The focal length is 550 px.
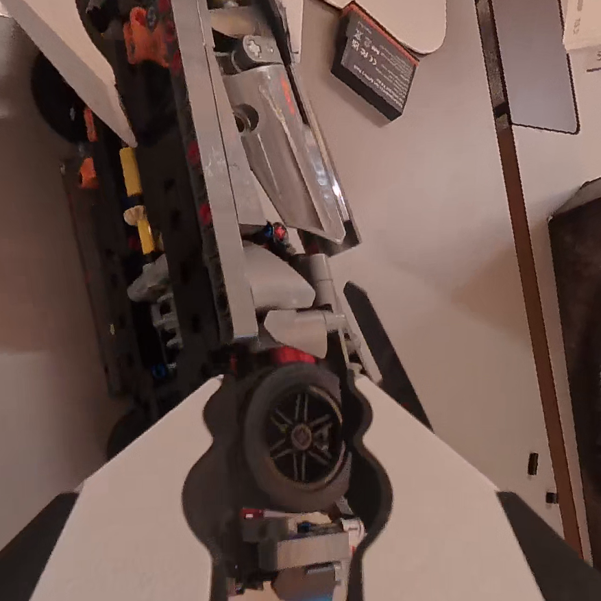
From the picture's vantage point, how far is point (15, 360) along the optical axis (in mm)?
228

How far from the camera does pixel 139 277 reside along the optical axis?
0.733 feet

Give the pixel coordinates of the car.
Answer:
[223,175]

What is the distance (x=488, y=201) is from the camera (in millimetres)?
429

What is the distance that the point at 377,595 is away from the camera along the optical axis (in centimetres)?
6.8

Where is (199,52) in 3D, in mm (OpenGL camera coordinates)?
(-27, 63, -169)

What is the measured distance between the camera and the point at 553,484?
402mm

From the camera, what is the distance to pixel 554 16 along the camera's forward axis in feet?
1.732

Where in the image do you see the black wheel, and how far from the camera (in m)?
(297, 441), 0.151 m

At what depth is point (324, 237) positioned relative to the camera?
18.0 centimetres

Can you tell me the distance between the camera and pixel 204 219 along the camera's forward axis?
6.27 inches

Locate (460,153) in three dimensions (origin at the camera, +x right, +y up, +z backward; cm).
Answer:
(11.1, 9.3, -42.2)
